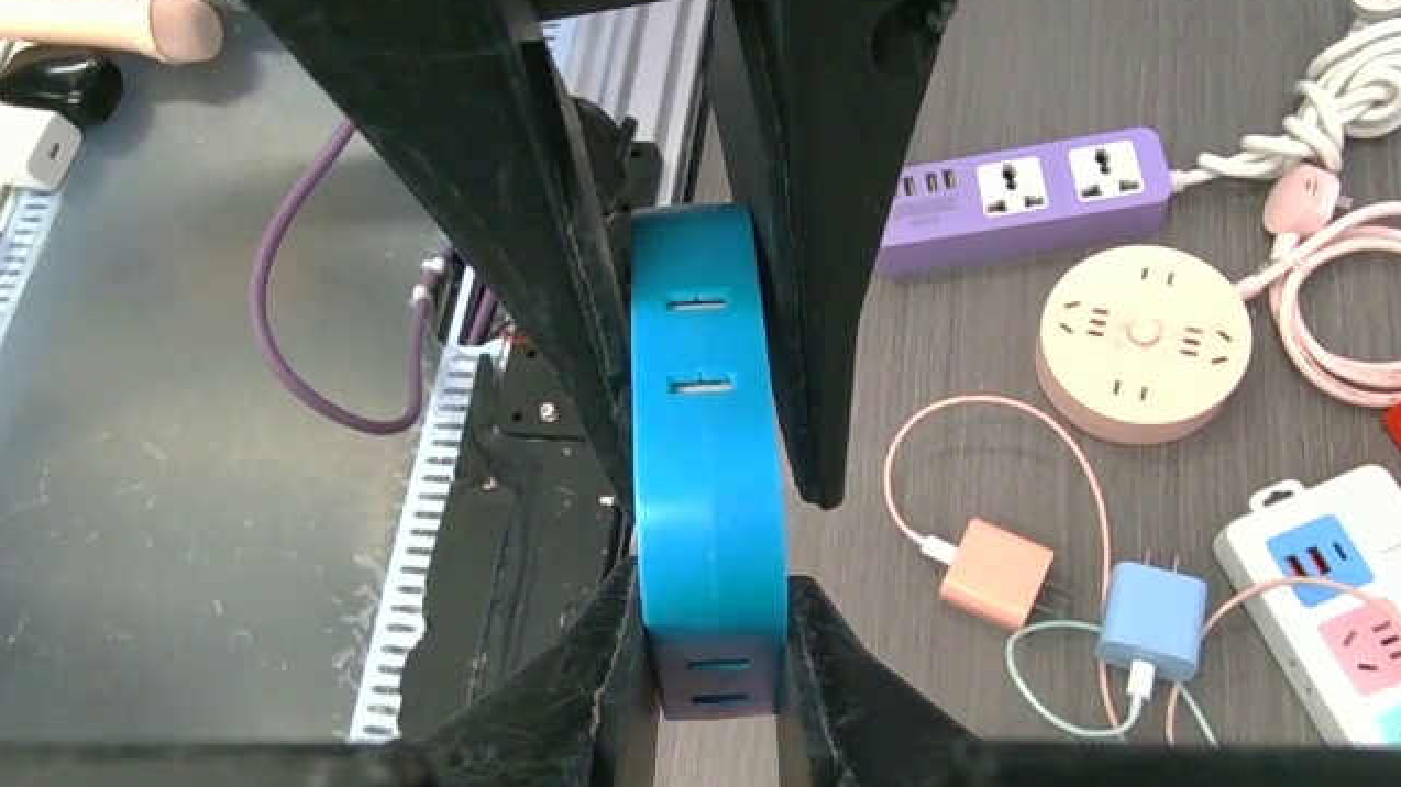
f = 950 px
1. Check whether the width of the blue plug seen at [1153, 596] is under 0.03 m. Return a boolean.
false
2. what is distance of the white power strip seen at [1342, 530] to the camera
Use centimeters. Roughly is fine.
42 cm from the camera.
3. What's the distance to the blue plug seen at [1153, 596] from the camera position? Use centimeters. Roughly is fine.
That's 43 cm.
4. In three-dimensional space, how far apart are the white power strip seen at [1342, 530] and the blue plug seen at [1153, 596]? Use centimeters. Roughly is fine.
Approximately 9 cm.
